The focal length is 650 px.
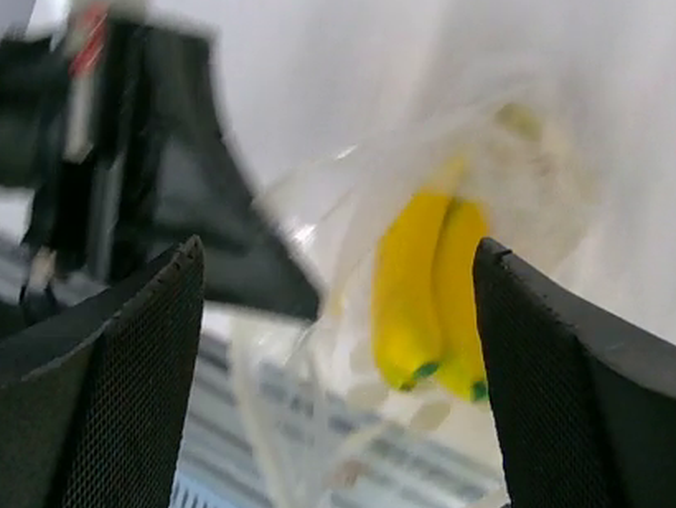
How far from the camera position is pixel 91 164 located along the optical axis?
8.78 inches

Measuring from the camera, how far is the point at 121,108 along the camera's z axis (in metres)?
0.22

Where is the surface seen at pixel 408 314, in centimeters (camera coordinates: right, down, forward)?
(4.1, 3.4, 38.8)

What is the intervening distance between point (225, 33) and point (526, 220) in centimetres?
33.4

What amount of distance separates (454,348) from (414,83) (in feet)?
0.70

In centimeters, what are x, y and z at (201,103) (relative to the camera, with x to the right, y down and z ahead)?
(-5.0, -5.6, 23.0)

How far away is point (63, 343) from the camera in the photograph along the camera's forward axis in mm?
85

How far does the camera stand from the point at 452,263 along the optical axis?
403mm

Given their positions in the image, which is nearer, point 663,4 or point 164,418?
point 164,418

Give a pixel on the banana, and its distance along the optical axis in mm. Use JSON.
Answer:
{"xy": [422, 292], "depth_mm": 394}

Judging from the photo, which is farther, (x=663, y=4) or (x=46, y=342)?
(x=663, y=4)

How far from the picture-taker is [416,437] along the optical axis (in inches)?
18.45

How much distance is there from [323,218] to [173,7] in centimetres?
28.8

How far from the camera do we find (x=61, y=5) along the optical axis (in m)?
0.20

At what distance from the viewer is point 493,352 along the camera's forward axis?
0.13 meters

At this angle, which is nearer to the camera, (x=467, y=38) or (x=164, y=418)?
(x=164, y=418)

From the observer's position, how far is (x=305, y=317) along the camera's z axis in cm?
24.4

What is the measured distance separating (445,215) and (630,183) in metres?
0.12

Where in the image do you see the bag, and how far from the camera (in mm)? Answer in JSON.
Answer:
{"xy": [332, 474], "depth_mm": 495}
